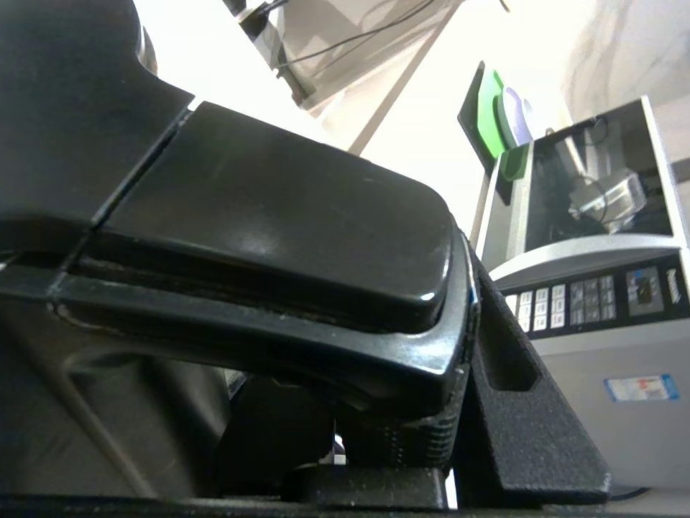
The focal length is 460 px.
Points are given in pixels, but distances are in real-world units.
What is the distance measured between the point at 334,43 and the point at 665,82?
1008 millimetres

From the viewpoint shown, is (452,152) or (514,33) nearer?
(452,152)

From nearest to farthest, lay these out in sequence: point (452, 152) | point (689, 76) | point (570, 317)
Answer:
1. point (570, 317)
2. point (452, 152)
3. point (689, 76)

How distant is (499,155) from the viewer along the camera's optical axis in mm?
887

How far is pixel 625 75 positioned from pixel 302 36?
40.02 inches

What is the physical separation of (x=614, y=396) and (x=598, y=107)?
113.6cm

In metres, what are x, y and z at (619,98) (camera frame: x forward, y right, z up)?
(1.349, 0.815, 0.476)

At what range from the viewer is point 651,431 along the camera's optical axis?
0.564 meters

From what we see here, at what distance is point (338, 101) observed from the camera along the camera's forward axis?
1.294 metres

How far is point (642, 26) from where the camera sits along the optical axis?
121.9 centimetres

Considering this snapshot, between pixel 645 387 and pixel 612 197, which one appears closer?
pixel 645 387

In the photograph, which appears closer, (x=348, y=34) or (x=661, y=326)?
(x=661, y=326)

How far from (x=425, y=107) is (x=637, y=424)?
1.839 ft

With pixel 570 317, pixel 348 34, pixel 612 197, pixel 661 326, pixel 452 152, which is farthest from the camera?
pixel 348 34

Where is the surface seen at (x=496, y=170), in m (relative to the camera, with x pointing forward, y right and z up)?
(0.858, 0.283, 0.165)

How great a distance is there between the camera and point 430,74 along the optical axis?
0.832m

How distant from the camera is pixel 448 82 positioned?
2.896 feet

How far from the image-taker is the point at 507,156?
2.837 feet

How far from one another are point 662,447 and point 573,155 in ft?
1.439

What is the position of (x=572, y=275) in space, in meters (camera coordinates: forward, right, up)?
(0.560, 0.279, -0.020)

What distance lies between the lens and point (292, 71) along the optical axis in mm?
1552

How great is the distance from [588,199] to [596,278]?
0.493 feet

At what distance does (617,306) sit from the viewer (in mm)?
496
